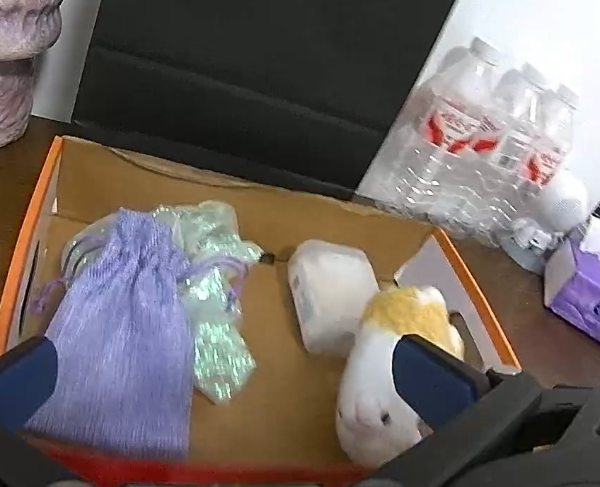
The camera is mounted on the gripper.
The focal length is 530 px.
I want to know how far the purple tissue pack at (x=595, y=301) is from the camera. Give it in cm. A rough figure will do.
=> 56
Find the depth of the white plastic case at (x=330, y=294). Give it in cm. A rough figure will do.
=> 39
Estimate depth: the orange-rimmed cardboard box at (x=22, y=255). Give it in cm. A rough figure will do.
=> 24
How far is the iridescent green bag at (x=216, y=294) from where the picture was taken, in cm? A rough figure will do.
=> 33
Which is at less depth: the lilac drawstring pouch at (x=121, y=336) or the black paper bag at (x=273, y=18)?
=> lilac drawstring pouch
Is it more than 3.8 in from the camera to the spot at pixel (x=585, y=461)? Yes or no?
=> No.
